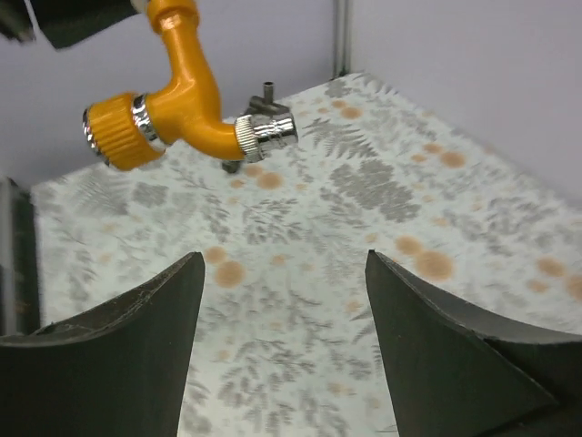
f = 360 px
> When you look at this picture and think about how far things are from the camera, which would you say is nearer, the spot at (197, 161) or the spot at (266, 232)?
the spot at (266, 232)
> Which one is less deep in the scene, the spot at (165, 323) or the spot at (511, 146)?
the spot at (165, 323)
> How far does the spot at (104, 36) lie from the point of view of this shot?
~57.8 cm
